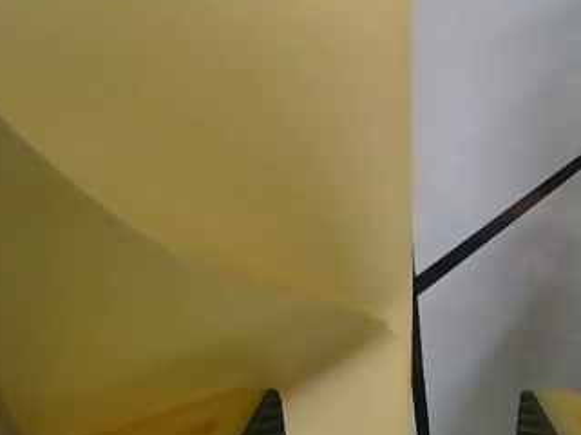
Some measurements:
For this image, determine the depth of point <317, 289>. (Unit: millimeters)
106 mm
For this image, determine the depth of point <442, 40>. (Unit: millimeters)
121 mm
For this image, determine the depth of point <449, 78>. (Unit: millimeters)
124 mm
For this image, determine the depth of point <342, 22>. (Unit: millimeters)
99 mm
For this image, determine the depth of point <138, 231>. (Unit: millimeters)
83 mm
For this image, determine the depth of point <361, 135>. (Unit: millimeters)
106 mm
